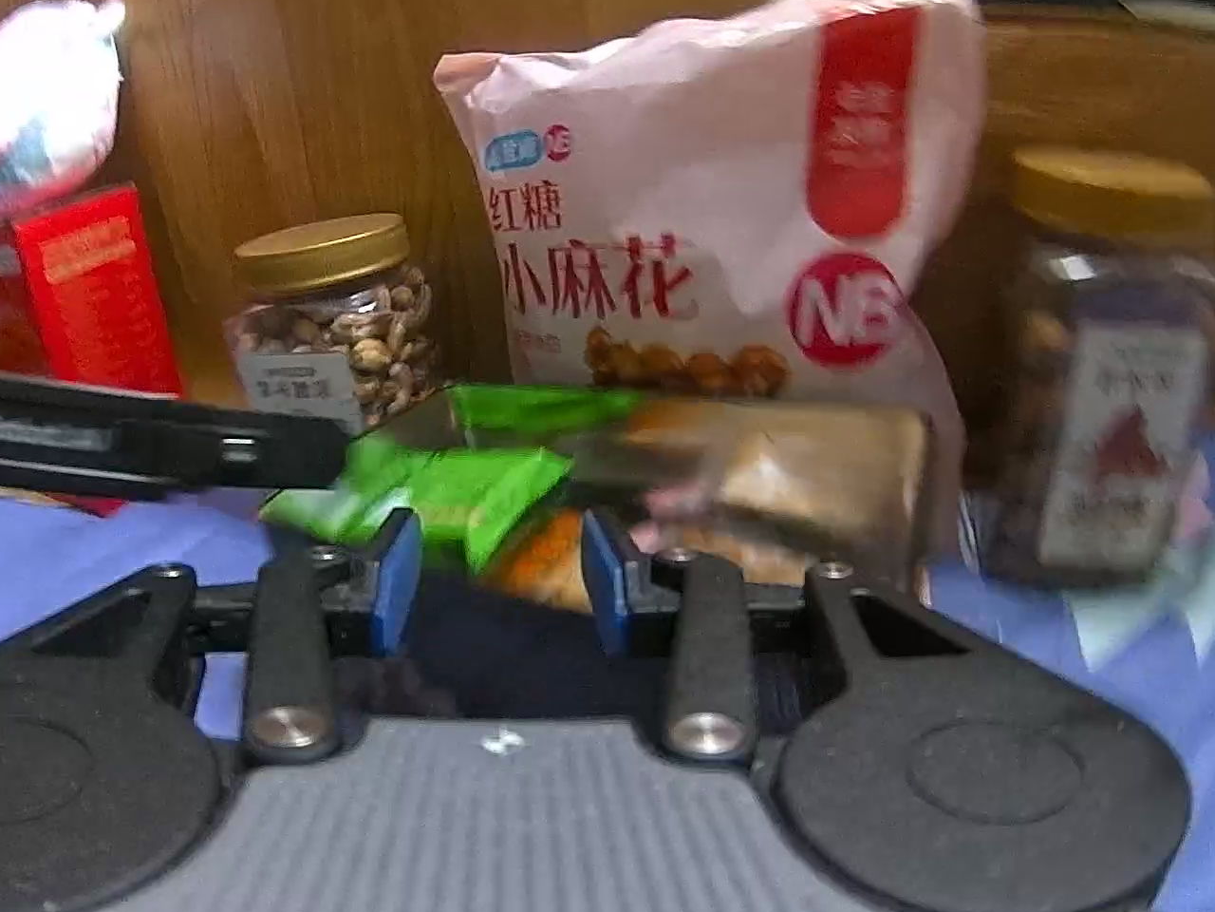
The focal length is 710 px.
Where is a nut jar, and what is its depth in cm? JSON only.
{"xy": [328, 335], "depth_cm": 32.2}
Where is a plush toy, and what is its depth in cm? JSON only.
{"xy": [23, 125], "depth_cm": 32.5}
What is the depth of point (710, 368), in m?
0.256
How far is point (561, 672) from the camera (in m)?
0.153
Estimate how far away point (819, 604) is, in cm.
8.0
